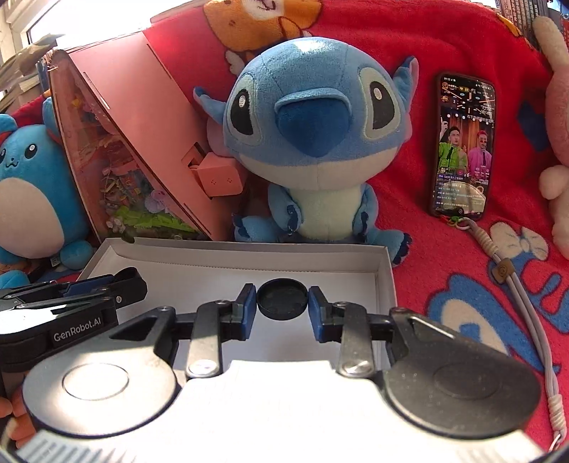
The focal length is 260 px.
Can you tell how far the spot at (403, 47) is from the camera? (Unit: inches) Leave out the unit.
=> 8.0
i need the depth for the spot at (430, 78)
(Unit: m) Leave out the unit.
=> 0.214
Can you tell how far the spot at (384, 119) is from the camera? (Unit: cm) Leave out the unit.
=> 16.3
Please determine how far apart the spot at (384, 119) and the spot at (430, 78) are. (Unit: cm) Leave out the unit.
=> 12.8
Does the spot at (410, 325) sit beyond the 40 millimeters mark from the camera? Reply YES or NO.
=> YES
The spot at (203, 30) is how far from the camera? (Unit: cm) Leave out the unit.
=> 21.7
